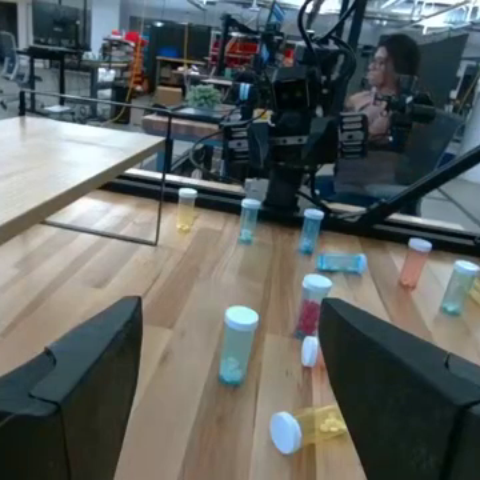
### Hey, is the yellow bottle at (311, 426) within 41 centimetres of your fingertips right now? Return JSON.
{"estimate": true}

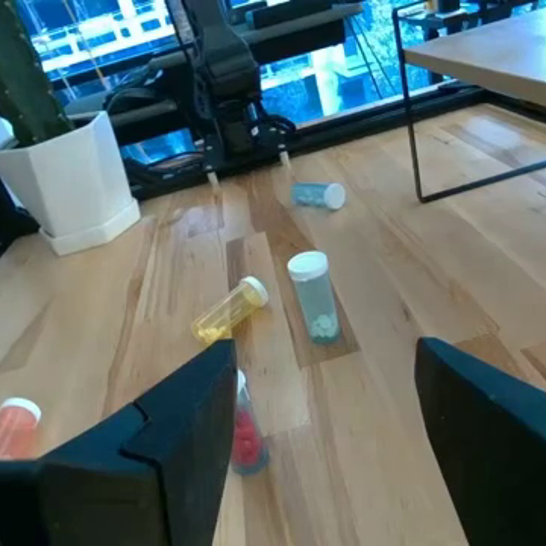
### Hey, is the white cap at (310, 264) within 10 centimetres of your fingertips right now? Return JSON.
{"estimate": false}

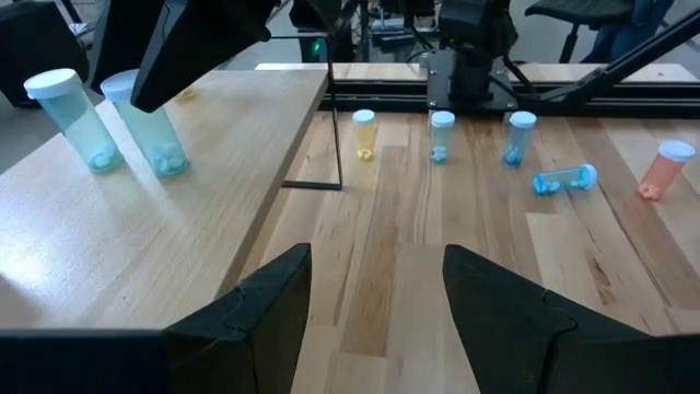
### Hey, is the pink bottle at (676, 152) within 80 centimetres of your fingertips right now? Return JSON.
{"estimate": true}

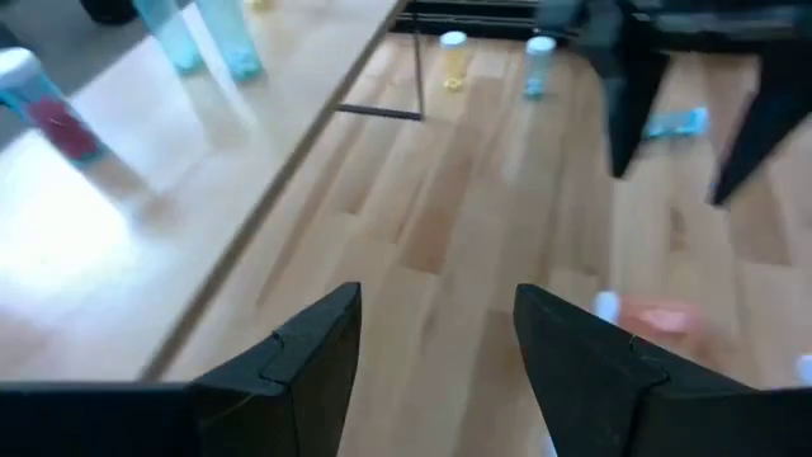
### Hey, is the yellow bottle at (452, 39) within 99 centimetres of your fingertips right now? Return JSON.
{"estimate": true}

